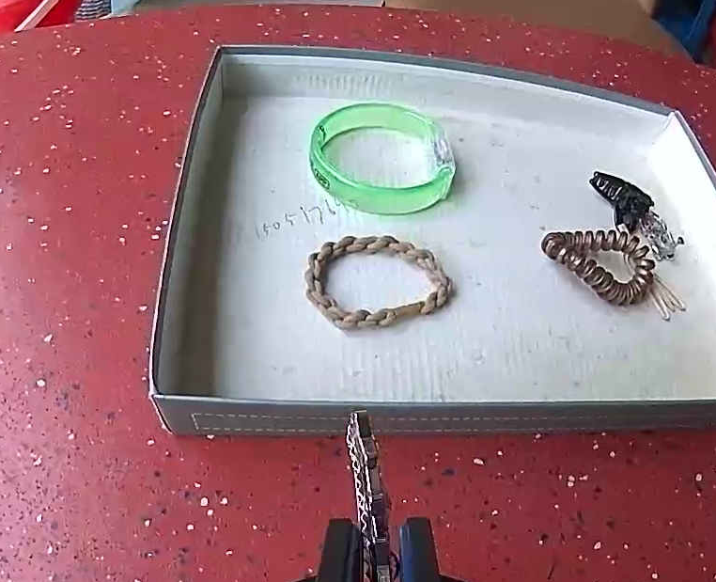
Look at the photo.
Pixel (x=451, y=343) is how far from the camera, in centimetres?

24.4 cm

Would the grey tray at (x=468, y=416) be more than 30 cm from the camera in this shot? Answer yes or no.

no

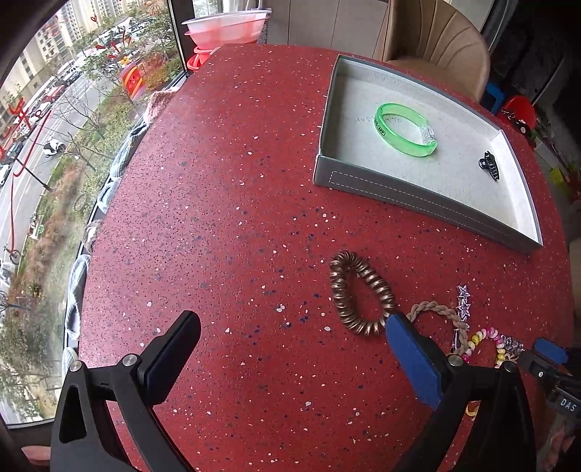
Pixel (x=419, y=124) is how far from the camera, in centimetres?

20.8 cm

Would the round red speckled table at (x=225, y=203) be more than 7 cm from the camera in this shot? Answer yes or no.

yes

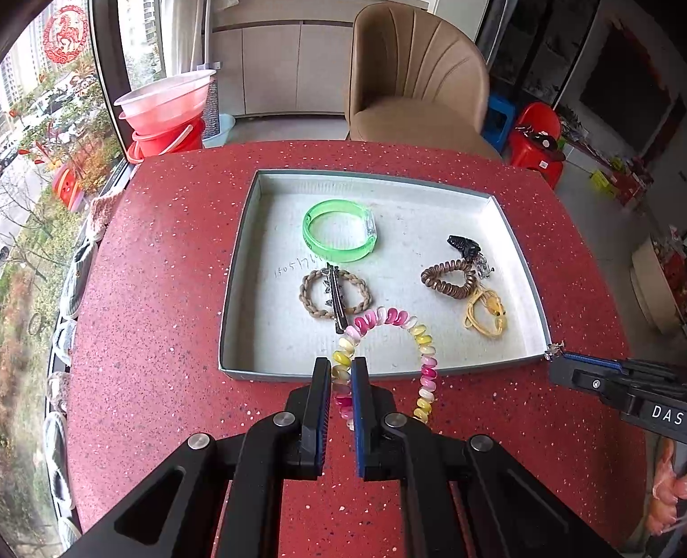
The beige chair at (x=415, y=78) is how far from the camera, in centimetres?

81.2 cm

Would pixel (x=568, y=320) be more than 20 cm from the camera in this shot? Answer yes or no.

yes

